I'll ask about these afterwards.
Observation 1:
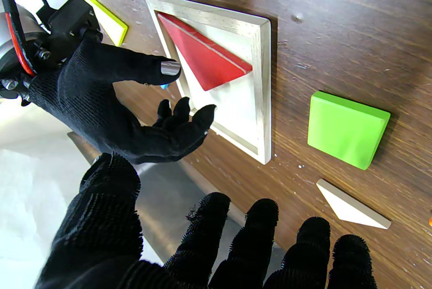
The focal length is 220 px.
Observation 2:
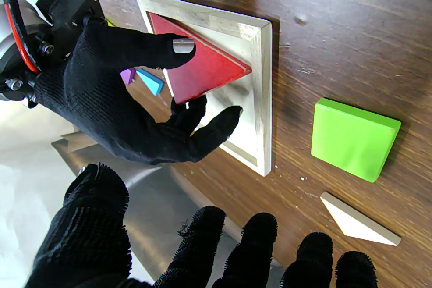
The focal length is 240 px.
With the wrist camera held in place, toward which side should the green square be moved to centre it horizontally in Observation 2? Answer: left
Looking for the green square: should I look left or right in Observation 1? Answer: right
